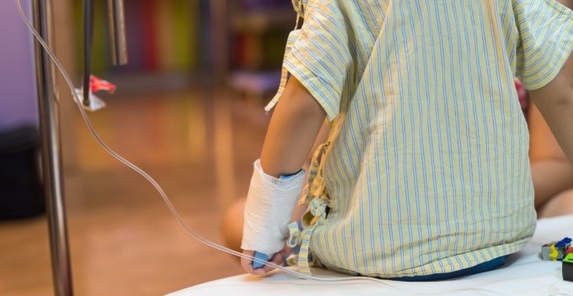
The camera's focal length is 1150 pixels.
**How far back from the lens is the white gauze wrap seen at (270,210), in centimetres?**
The camera sees the white gauze wrap seen at (270,210) at a depth of 169.4 cm.

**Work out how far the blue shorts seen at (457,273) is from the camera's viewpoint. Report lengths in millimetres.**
The z-distance from the camera to the blue shorts seen at (457,273) is 1730 mm.

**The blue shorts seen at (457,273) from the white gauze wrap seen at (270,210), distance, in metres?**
The distance separating the blue shorts seen at (457,273) and the white gauze wrap seen at (270,210) is roughly 0.300 m.

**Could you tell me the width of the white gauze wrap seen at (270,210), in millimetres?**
The width across the white gauze wrap seen at (270,210) works out to 70 mm.

